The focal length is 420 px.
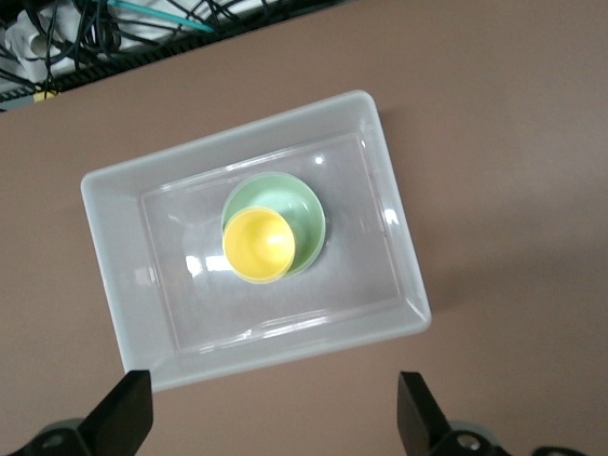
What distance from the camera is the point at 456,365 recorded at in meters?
0.49

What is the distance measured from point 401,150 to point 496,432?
1.150 feet

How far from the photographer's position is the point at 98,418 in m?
0.12

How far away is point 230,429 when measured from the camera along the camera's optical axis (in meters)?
0.52

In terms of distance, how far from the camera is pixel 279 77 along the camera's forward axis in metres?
0.53

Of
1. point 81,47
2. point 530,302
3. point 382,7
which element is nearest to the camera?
point 530,302

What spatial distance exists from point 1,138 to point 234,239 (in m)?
0.39

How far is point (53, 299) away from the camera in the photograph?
551mm

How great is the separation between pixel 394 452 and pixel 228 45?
0.54 m

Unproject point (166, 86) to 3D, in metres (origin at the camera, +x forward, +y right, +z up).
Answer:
(0.543, -0.178, 0.182)

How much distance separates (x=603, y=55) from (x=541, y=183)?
16.0 centimetres

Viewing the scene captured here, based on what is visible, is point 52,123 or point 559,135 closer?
point 559,135

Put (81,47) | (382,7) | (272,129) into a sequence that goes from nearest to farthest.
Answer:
(272,129) → (382,7) → (81,47)

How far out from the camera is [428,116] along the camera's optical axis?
0.50 meters

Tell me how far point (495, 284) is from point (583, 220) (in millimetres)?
123

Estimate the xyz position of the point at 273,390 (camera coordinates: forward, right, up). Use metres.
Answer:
(0.514, -0.038, -0.202)

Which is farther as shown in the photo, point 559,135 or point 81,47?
point 81,47

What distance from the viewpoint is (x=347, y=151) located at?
512 mm

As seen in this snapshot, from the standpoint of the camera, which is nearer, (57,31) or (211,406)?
(211,406)

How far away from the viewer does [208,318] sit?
20.74 inches

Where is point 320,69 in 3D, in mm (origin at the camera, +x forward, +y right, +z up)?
(521, 20, 195)

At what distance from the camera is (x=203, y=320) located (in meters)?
0.53

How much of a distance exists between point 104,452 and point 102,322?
18.92 inches
